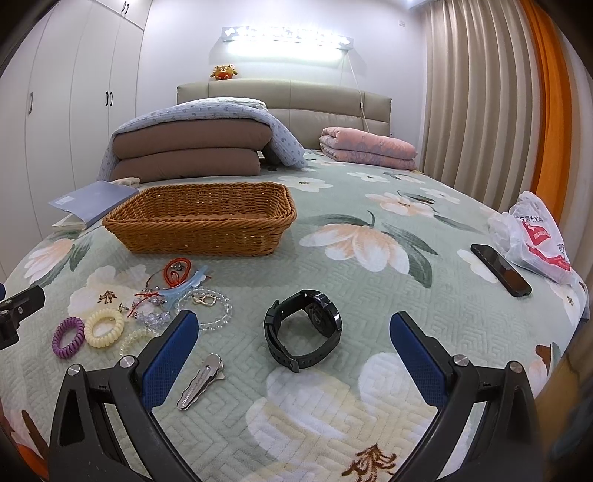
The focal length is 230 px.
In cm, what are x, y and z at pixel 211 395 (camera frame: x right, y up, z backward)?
(-6.3, -11.0, -13.5)

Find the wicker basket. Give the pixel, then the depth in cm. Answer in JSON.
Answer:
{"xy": [200, 222], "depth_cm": 24.5}

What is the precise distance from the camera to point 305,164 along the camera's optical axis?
861 mm

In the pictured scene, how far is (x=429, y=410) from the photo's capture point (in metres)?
0.122

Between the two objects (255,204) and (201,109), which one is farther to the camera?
(201,109)

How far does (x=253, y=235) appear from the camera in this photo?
27.0 cm

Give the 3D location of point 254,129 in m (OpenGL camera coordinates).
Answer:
(-0.146, 0.413, -0.719)

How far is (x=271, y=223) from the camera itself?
0.846 ft

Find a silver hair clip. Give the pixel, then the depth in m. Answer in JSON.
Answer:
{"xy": [202, 380], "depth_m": 0.142}

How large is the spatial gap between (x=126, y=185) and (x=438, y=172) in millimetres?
2224

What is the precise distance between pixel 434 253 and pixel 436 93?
6.994ft

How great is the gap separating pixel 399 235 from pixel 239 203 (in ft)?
0.994

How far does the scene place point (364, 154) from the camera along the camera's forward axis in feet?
4.213

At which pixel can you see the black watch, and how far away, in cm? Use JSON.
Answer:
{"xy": [304, 329], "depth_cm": 20.0}

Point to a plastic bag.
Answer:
(534, 233)

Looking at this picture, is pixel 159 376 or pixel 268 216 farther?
pixel 268 216

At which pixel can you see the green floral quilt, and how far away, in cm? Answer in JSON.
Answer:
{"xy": [370, 296], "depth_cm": 24.3}

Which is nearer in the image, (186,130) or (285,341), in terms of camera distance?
(285,341)

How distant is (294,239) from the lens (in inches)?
13.90

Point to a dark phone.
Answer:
[500,268]

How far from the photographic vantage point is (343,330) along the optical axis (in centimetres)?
20.1

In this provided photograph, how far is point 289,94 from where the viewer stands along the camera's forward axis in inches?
59.36

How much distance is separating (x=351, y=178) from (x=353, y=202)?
0.339 metres
